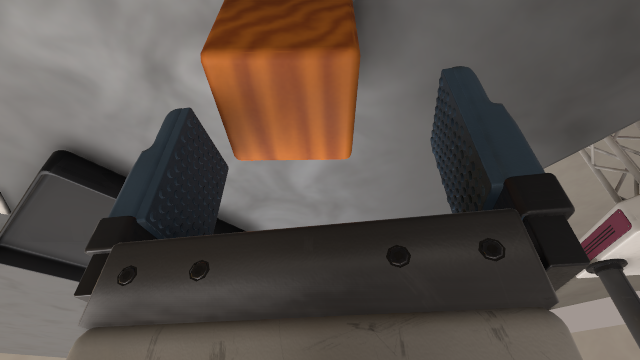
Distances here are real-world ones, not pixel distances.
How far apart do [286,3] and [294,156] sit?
0.068 m

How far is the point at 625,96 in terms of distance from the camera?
196mm

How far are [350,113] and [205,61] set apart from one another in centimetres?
6.0

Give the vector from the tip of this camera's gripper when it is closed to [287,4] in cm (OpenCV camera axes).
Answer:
(-1.3, -5.3, 0.4)

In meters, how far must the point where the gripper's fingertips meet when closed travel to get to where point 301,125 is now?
0.010

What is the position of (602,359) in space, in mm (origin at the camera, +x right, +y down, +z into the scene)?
(3896, 2475, 4238)

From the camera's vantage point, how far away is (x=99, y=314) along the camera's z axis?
0.066 m

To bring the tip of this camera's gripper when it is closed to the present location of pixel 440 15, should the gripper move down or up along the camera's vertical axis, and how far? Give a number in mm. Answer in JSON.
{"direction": "up", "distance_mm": 61}

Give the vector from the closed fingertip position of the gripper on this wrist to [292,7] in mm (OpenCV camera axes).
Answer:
(-11, -51, 2)

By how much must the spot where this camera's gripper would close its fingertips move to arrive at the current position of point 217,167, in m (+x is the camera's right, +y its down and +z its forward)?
(-0.045, 0.017, 0.008)

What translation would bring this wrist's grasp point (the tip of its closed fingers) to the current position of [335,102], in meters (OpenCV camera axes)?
(0.007, -0.009, -0.003)

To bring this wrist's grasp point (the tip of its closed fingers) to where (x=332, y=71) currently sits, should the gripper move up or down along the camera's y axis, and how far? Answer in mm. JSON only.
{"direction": "up", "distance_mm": 18}

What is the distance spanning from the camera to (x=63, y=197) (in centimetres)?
28.0

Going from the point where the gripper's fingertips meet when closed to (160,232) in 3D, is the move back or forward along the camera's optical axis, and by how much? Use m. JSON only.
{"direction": "back", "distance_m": 0.034}

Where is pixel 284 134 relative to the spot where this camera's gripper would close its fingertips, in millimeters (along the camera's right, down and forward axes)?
(-15, 2, 11)

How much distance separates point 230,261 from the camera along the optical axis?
6.8 cm

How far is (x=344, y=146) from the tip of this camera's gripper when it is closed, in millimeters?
23

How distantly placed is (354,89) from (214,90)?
56mm

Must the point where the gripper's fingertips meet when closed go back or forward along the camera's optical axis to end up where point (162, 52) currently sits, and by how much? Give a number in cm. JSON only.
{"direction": "forward", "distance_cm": 4.4}

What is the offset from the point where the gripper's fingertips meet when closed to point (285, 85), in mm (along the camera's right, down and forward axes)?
(-13, -14, -9)
